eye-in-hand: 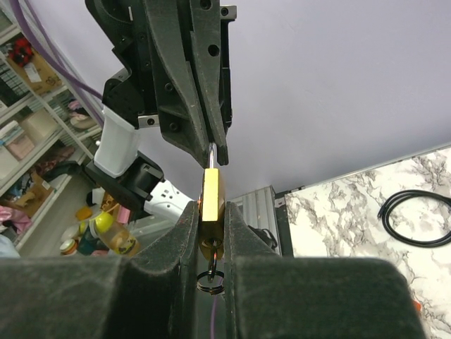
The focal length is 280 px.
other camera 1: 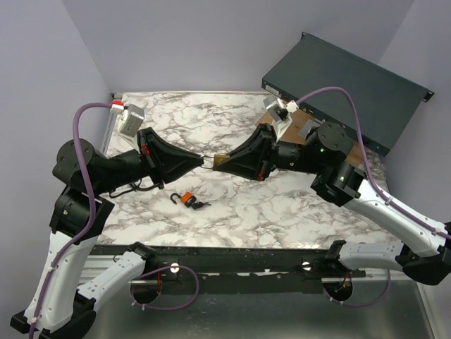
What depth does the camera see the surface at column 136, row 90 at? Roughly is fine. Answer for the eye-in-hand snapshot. 30 centimeters.
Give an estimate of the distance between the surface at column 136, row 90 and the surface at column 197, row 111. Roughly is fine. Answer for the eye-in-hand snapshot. 16 centimeters.
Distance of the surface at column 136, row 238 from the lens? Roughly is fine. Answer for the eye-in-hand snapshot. 93 centimeters.
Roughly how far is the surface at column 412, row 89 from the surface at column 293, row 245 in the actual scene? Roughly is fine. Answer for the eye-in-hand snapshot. 46 centimeters.
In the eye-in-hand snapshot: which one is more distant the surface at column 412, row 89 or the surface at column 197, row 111 The surface at column 412, row 89.
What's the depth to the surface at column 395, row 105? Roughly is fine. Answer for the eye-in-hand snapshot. 66 centimeters.
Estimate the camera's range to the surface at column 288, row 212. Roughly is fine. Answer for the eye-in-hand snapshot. 73 centimeters.
